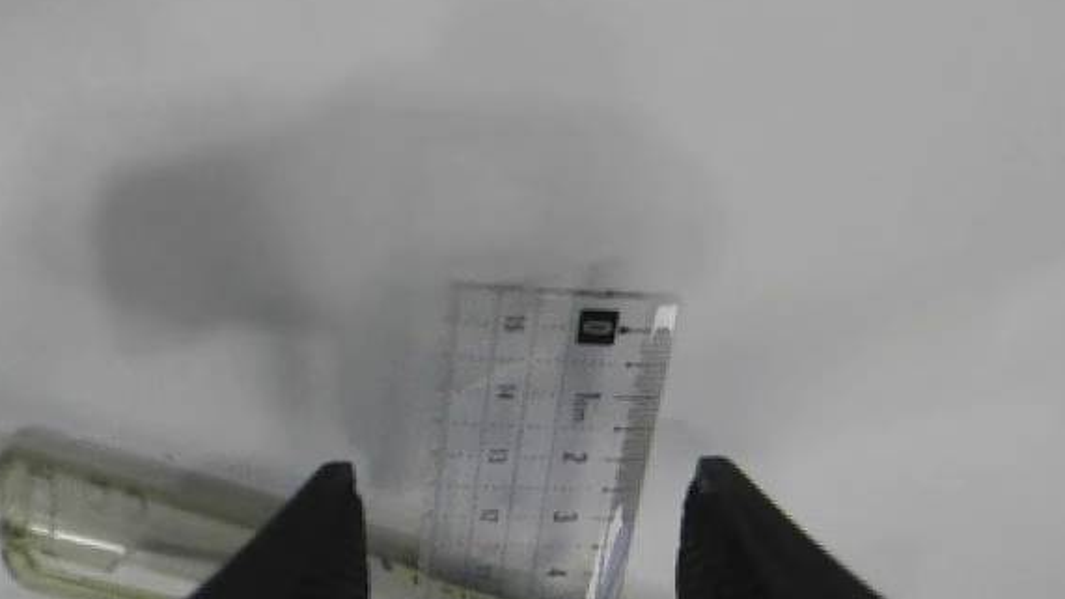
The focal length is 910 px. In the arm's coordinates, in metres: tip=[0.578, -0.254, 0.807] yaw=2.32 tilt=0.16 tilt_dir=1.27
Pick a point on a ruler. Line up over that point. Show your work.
Ruler: pixel (554, 372)
Where the gripper would land: (514, 451)
Offset right in the image: about 0.006 m
Offset up in the image: about 0.012 m
Image right, in the arm's axes = (cos(yaw), sin(yaw)) = (cos(2.32), sin(2.32)) = (-0.681, 0.732)
Image up, in the arm's axes = (-sin(yaw), cos(yaw)) = (-0.732, -0.681)
Move = offset right * image right + offset up * image up = 0.006 * (-0.681, 0.732) + 0.012 * (-0.732, -0.681) = (-0.013, -0.004) m
Target = tip + move = (0.578, -0.254) + (-0.013, -0.004) = (0.565, -0.258) m
Distance to move = sqrt((-0.013)^2 + (-0.004)^2) = 0.014 m
Already lined up (within 0.02 m)? 0.014 < 0.02, so yes
